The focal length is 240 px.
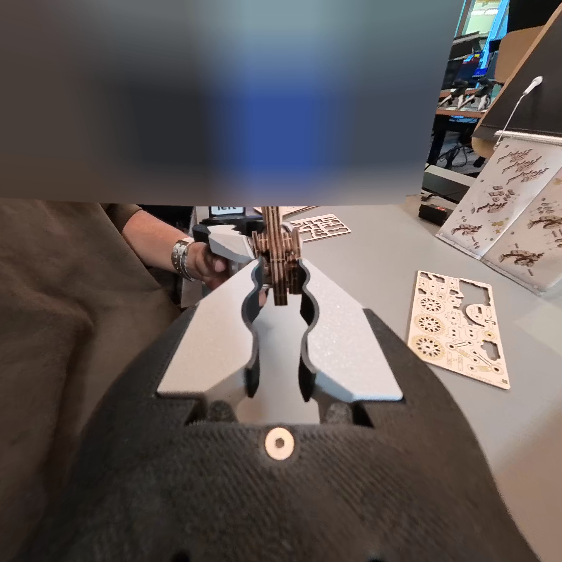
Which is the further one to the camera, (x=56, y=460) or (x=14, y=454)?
(x=56, y=460)

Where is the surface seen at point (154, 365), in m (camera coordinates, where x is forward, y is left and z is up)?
(0.070, 0.038, -0.025)

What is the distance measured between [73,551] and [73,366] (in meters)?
0.193

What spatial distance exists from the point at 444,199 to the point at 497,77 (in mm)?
1596

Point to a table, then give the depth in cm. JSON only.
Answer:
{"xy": [370, 258], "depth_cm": 40.6}

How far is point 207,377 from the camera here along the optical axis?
0.221ft

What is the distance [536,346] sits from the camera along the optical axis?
0.261 metres

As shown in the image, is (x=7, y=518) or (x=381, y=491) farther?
(x=7, y=518)

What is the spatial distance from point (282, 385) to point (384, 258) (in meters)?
0.277

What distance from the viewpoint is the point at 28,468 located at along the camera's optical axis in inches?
4.94

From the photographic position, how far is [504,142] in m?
0.357

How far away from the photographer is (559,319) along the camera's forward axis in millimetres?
284

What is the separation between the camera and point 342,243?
448 millimetres

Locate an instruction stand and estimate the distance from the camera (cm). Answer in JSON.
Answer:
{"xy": [517, 231], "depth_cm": 33.9}

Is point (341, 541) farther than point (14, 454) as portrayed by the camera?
No

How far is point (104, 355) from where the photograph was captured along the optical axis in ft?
0.692

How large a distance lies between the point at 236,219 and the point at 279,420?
0.667 ft

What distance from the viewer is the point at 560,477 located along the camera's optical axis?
0.581 ft

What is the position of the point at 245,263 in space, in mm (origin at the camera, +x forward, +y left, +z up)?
(158, 24, 11)
